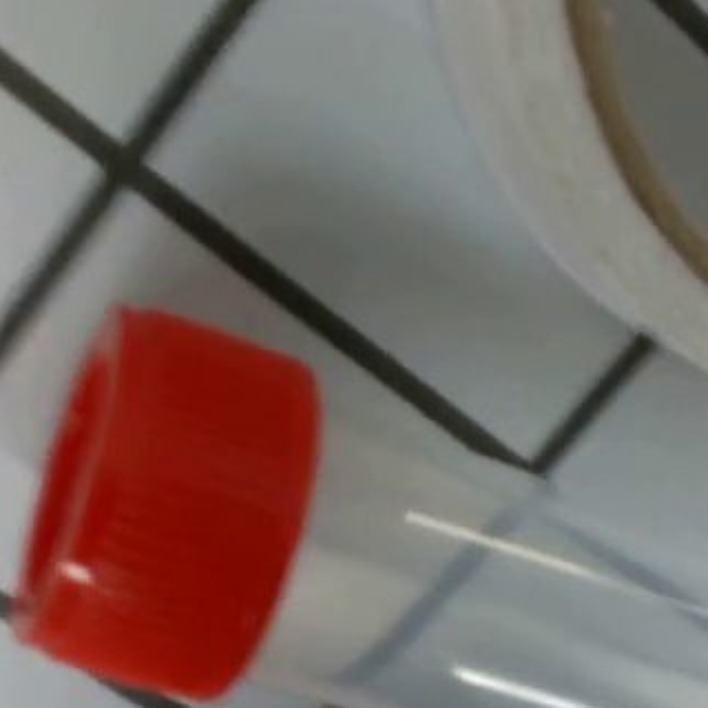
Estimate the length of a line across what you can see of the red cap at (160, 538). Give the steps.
Physical size ≈ 2.7 cm
Edges: (115, 680), (227, 334)
Size in pixels = sqrt((227 - 115)^2 + (680 - 334)^2) = 364 px
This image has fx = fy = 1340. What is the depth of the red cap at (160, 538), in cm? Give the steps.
Depth = focal length * physical size / size in pixels = 1340 * 2.7 / 364 = 9.9 cm
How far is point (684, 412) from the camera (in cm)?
12.8
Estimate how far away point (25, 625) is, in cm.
10.2
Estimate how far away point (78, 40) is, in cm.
10.8
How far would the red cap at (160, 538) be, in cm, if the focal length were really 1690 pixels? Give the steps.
Depth = focal length * physical size / size in pixels = 1690 * 2.7 / 364 = 12.5 cm
